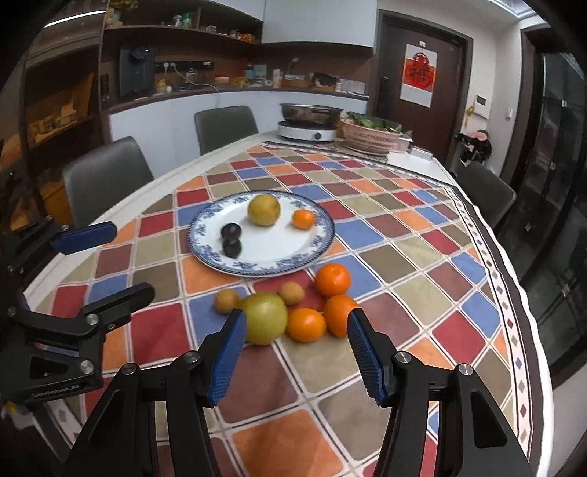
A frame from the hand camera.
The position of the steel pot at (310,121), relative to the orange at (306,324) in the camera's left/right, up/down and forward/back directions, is 4.3 cm to the right, 56.9 cm up and 57.0 cm forward.
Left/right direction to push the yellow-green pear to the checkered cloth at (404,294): right.
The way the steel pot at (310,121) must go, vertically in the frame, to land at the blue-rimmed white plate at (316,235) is down.
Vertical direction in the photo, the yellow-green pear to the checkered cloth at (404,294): down.
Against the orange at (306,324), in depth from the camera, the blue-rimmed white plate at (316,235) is farther.
